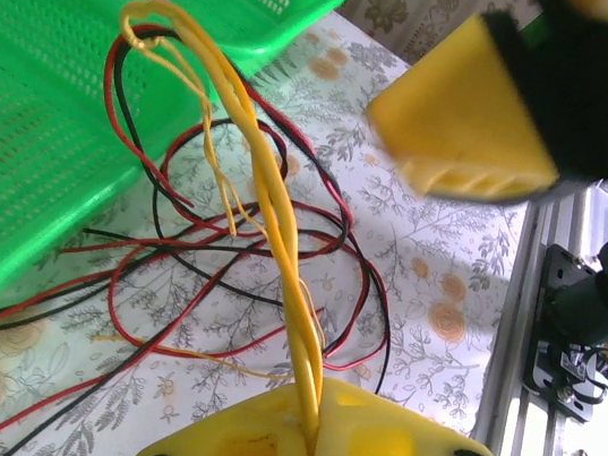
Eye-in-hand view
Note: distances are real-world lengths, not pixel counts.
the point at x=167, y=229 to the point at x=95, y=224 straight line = 5.1 centimeters.
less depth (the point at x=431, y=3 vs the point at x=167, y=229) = The point at x=167, y=229.
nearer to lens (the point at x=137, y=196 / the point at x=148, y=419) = The point at x=148, y=419.
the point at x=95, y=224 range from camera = 32.4 centimeters.
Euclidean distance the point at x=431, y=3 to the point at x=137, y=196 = 50.0 centimeters.
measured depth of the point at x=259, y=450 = 7.2 centimeters.
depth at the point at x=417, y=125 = 11.4 centimeters.
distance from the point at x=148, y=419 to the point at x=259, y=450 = 23.1 centimeters.
